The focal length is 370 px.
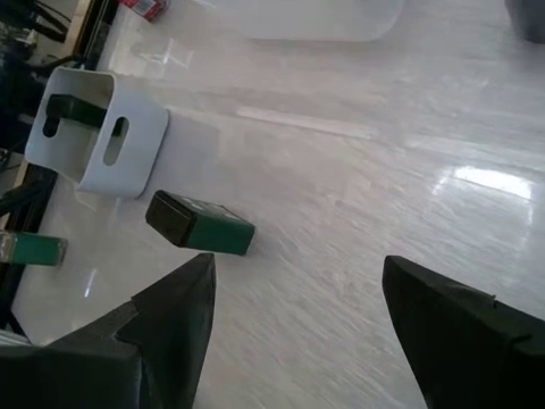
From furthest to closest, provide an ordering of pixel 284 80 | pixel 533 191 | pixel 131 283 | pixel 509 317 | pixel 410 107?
pixel 131 283 → pixel 284 80 → pixel 410 107 → pixel 533 191 → pixel 509 317

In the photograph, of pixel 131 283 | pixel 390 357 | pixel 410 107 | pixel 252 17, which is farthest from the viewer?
pixel 131 283

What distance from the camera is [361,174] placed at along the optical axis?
0.30m

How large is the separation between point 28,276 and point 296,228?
554mm

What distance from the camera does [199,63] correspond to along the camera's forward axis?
45.4 cm

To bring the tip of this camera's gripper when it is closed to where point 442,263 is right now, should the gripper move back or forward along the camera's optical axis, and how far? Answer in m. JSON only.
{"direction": "forward", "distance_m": 0.142}

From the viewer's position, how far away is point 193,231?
0.28 metres

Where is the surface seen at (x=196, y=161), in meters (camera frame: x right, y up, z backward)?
(-0.087, 0.049, -0.420)

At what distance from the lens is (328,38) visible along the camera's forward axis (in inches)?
13.61

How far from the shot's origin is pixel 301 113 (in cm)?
34.7

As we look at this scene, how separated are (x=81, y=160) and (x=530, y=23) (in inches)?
22.20

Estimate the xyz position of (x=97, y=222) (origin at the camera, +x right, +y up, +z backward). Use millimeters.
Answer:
(-254, -25, -526)

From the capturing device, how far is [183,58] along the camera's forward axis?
1.559 ft

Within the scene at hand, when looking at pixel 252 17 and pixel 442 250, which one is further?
pixel 252 17

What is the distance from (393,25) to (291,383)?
30.8 cm

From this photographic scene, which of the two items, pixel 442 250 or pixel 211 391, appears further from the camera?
pixel 211 391

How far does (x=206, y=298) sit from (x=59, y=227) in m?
0.60

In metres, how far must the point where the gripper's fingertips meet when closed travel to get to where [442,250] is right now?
0.18

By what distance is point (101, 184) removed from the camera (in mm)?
414

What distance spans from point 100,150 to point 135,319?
0.38 meters

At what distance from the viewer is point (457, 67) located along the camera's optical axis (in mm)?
272

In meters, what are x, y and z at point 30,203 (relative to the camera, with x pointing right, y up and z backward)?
(-0.427, 0.001, -0.635)

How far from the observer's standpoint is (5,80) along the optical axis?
1.678 feet

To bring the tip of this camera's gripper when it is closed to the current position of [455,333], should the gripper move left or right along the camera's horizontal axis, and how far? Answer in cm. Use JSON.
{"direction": "right", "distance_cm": 2.8}

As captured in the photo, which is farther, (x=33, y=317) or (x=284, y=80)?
(x=33, y=317)

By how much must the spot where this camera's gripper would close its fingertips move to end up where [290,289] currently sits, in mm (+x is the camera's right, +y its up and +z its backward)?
(6, -53, -206)

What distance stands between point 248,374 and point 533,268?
23.3cm
